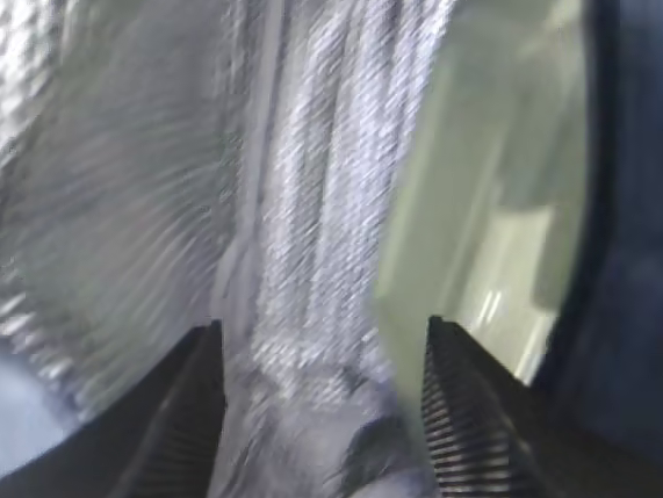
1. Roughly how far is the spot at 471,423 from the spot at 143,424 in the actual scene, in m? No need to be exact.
~0.05 m
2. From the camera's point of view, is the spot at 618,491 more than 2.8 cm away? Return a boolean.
True
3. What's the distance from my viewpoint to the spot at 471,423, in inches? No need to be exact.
Roughly 4 in.
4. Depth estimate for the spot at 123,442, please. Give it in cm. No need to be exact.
Roughly 8 cm from the viewpoint.
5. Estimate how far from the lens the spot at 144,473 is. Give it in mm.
Somewhere near 71 mm.
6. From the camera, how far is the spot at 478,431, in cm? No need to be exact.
Looks like 9 cm.
